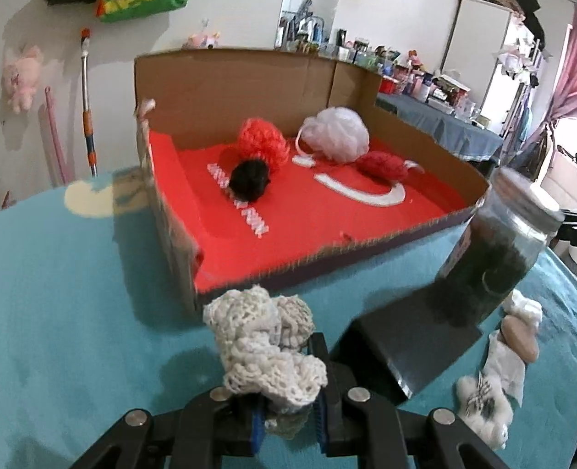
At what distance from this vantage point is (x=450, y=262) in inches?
7.08

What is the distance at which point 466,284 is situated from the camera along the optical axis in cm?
16.1

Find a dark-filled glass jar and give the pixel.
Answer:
(495, 245)

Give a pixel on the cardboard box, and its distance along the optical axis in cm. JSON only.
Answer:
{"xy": [177, 245], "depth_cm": 13.0}

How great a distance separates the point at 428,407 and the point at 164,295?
19.2 centimetres

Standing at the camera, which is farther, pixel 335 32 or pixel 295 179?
pixel 335 32

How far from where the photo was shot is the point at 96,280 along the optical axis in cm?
17.3

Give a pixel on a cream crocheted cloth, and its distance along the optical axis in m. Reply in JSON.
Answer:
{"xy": [264, 355], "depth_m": 0.075}

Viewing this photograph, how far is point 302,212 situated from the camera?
0.878ft

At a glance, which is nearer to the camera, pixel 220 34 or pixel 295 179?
pixel 295 179

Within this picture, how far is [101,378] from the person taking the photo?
120mm

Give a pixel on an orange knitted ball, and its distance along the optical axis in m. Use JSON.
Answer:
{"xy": [263, 139], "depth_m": 0.297}

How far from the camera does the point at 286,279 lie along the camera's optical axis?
0.177 m

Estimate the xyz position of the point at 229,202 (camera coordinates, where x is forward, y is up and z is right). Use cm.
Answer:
(26.4, 3.1, -5.6)

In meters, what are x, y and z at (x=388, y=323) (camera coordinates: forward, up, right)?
(0.107, -0.036, 0.042)

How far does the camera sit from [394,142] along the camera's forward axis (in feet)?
1.315

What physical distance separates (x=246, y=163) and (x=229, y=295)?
0.615 feet

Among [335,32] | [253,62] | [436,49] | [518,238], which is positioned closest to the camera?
[518,238]

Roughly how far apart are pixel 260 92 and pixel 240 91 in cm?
2.9

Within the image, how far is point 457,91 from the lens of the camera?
1219 mm

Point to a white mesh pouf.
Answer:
(336, 132)

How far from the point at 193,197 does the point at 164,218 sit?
0.090 meters

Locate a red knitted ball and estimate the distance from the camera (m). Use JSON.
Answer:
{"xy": [382, 163], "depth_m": 0.351}
